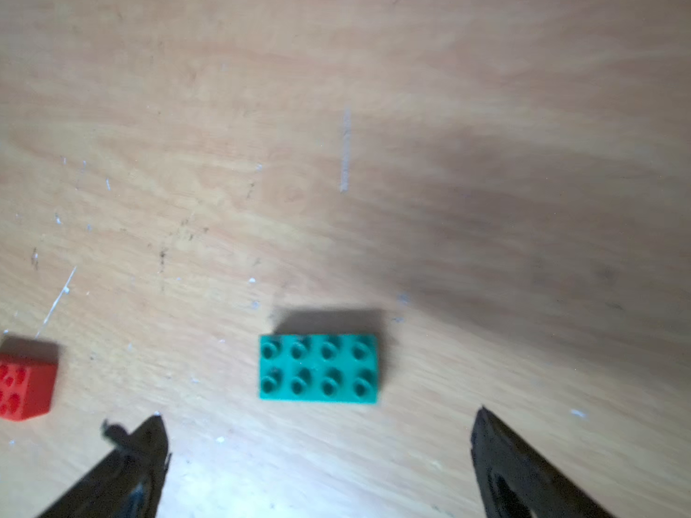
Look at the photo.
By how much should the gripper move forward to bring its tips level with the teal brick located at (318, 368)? Approx. 5.6 cm.
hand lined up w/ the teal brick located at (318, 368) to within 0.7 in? No.
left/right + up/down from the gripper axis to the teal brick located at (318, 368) 0.2 cm right / 3.3 cm down.
